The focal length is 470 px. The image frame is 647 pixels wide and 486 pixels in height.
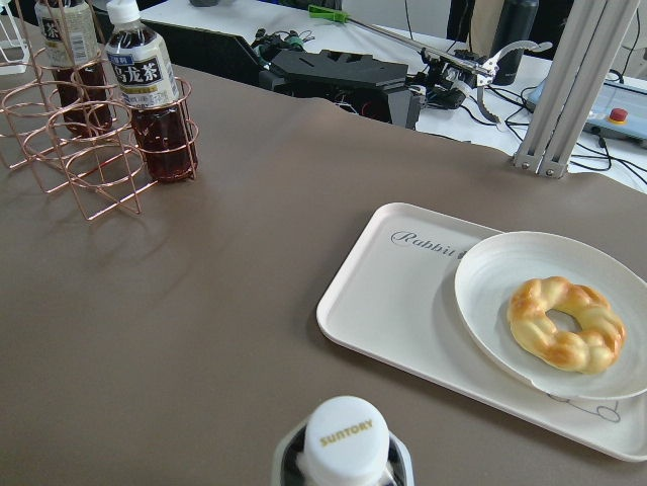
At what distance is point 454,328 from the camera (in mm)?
456

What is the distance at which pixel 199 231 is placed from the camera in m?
0.55

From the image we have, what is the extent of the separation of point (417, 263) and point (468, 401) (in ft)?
0.53

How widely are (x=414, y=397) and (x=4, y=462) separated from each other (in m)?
0.33

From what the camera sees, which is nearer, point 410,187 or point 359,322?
point 359,322

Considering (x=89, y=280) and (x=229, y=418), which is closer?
(x=229, y=418)

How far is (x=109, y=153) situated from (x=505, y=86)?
2.879 feet

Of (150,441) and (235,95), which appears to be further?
(235,95)

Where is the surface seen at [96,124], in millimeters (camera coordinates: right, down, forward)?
(-328, -169, 672)

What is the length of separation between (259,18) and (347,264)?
1.12 m

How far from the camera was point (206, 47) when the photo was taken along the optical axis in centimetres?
89.8

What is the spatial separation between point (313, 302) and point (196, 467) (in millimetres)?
185

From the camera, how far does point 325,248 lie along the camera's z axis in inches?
21.02

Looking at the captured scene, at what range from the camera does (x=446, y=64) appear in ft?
3.21

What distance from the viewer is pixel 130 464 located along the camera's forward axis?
0.36 meters

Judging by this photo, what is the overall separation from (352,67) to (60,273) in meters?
0.59

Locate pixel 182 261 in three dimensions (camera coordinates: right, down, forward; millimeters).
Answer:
(-156, 22, 514)

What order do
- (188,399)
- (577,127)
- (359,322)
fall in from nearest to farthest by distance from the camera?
(188,399)
(359,322)
(577,127)

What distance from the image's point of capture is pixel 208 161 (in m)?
0.65

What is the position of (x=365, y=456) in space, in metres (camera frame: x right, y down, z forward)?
(0.014, 0.074, 0.161)

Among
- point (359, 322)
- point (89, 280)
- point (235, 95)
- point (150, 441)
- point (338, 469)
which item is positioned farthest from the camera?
point (235, 95)

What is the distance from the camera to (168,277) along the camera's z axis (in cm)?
49.6

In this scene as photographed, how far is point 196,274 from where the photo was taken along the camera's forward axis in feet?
1.64
